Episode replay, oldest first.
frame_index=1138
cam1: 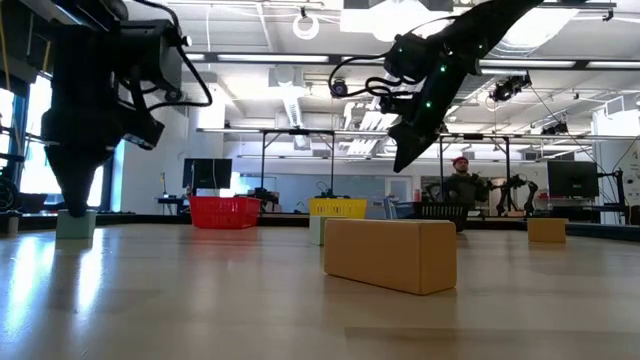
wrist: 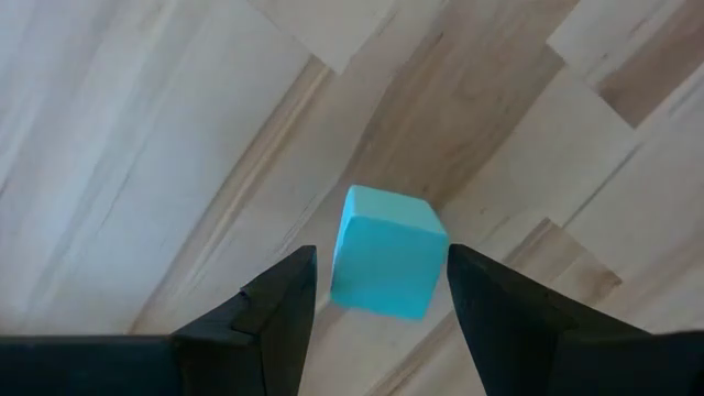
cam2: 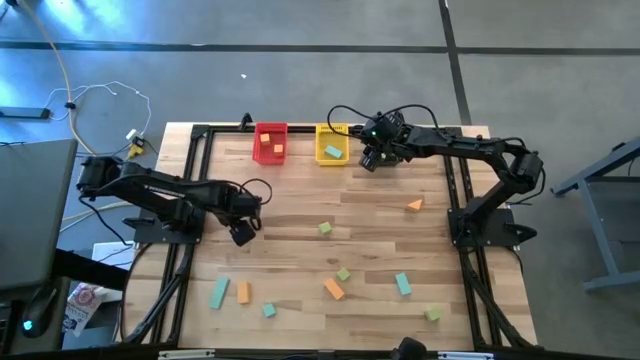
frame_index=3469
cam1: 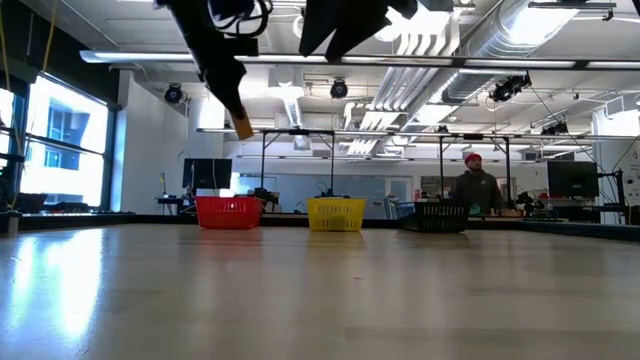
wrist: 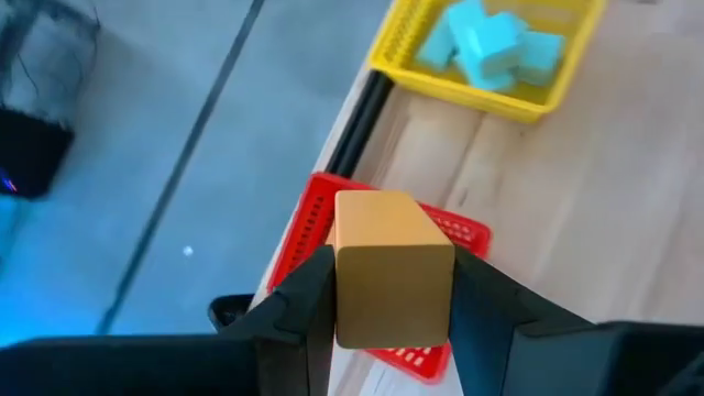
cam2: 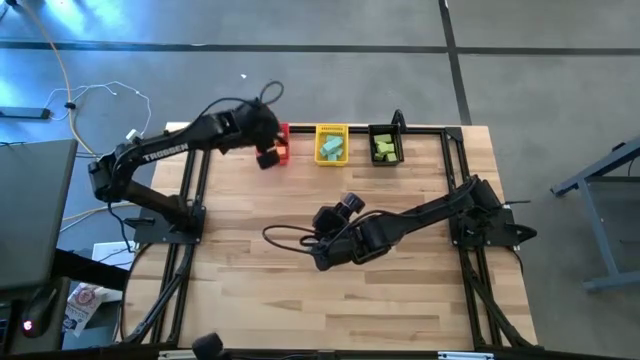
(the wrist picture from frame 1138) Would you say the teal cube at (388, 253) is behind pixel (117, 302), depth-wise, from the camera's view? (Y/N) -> N
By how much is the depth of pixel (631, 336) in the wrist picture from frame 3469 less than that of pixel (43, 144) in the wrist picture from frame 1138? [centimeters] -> 8.2
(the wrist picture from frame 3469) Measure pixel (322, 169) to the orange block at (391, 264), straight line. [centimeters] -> 28.1
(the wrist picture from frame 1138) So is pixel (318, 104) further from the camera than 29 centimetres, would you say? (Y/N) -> N
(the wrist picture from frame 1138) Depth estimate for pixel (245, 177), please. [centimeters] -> 12.3
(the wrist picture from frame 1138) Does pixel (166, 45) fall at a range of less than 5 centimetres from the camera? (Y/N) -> N
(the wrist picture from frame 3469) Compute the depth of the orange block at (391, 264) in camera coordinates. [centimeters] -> 8.6
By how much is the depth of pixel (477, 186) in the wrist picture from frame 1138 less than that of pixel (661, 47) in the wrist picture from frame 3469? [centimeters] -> 14.4
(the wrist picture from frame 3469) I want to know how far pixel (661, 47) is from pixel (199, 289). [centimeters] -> 158.8
